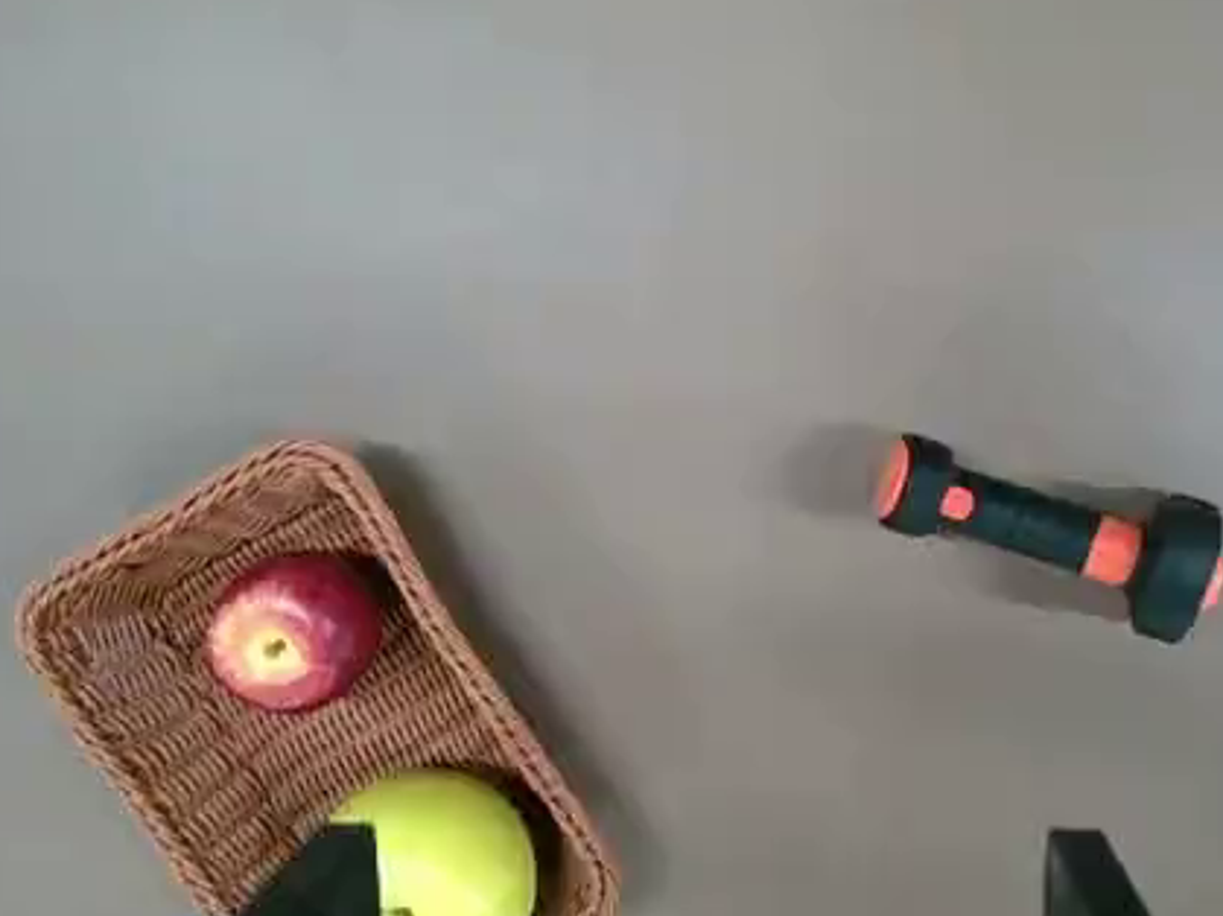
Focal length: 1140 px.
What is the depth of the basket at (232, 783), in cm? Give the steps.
Physical span ≈ 19.4 cm
Opposite edges: (162, 854), (473, 653)
Span in the image = √((473 − 162)² + (854 − 653)²) = 370 px
Distance = focal length × physical span ÷ span in the image = 1140 × 19.4 ÷ 370 = 59.8 cm
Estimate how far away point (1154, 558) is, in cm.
54.0
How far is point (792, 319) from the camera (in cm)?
60.2
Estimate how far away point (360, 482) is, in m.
0.558
